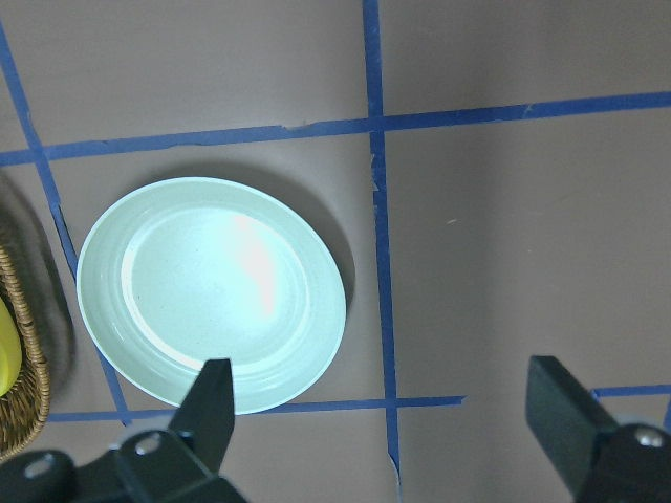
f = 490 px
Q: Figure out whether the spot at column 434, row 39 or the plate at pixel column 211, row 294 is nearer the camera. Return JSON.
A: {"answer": "spot at column 434, row 39"}
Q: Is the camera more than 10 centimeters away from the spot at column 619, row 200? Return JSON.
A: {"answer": true}
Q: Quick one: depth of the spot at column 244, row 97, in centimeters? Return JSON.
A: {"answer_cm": 32.2}
